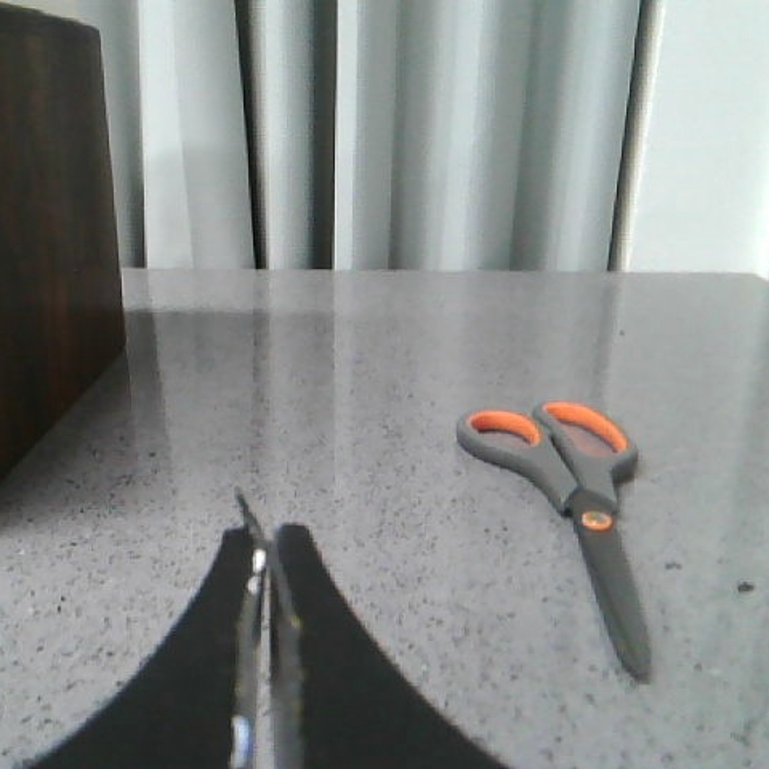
Lateral offset, tool tip to the scissors at pixel (x=577, y=479)?
134 mm to the right.

Is the scissors at pixel (x=577, y=479) still farther away than 300 mm along the line the tool tip is pointing? Yes or no?
No.

